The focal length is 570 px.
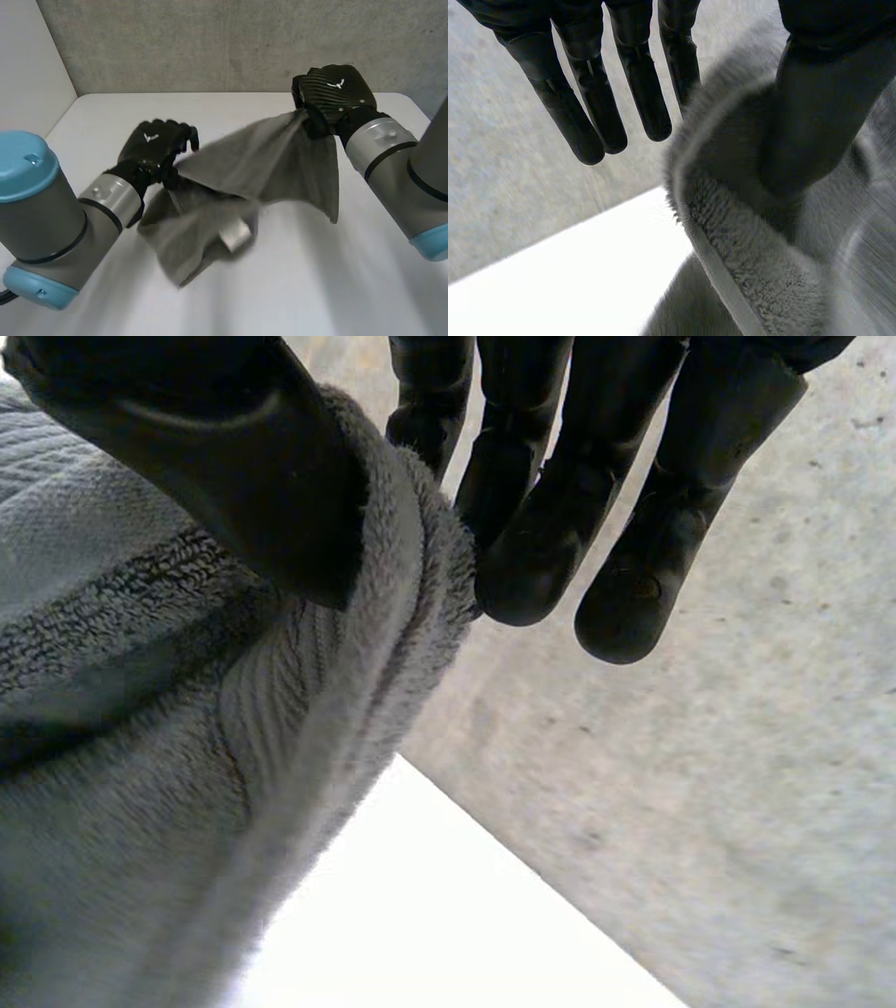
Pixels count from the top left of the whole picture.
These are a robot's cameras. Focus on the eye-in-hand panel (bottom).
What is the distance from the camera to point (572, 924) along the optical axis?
598mm

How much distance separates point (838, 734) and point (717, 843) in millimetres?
157

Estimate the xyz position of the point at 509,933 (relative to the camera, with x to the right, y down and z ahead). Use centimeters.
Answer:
(5.6, 23.9, 52.2)

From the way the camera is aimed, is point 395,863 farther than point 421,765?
No

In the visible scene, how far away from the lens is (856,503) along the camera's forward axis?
53.8cm

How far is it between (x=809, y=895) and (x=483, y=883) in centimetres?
31.3

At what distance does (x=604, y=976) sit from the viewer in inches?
21.52

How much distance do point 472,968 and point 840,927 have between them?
35.8cm

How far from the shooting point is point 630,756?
24.31 inches

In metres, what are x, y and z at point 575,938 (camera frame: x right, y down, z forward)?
(0.128, 0.270, 0.579)

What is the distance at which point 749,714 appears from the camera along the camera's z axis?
572mm

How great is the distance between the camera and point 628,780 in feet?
2.03

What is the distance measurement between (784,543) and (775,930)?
14.99 inches

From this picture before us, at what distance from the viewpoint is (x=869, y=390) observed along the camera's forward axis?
1.757 ft

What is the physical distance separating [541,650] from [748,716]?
224mm

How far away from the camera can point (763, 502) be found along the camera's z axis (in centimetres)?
56.9

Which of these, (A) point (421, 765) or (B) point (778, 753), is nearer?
(B) point (778, 753)

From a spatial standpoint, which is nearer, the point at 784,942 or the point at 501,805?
the point at 784,942

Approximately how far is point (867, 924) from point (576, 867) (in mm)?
269

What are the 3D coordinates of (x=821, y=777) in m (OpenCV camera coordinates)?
(0.358, 0.101, 0.545)

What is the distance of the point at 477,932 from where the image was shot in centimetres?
49.8
